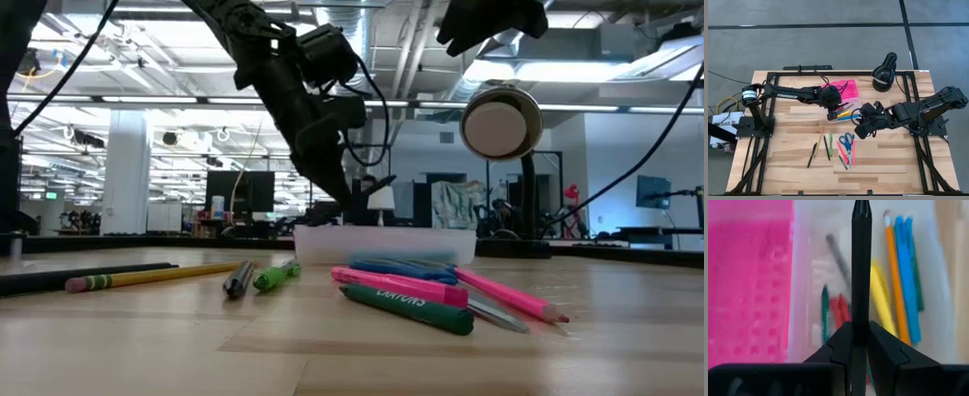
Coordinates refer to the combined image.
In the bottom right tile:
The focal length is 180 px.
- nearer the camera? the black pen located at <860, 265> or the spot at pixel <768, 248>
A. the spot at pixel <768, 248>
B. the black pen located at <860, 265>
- B
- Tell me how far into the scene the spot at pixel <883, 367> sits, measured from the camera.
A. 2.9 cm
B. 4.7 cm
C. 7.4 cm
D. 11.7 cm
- C
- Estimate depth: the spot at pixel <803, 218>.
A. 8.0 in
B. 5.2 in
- A
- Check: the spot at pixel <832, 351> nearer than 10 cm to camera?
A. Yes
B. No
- A
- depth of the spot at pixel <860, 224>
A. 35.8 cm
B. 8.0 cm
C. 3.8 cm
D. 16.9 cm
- B
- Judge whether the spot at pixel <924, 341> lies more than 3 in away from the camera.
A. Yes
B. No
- A
